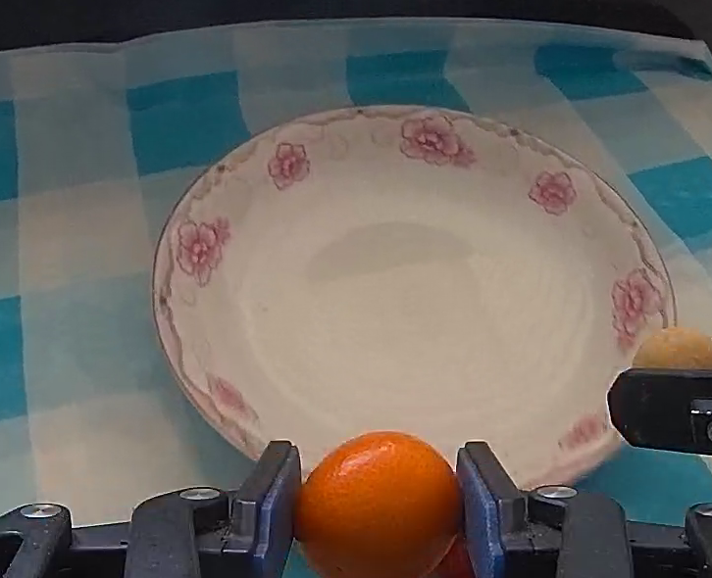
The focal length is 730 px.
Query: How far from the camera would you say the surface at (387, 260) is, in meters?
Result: 0.284 m
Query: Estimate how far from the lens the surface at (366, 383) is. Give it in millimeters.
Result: 249 mm
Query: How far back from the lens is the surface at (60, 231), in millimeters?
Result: 293 mm
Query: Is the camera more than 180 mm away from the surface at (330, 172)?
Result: yep
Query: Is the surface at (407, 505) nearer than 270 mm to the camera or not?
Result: yep
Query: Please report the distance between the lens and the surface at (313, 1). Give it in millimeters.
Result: 337 mm
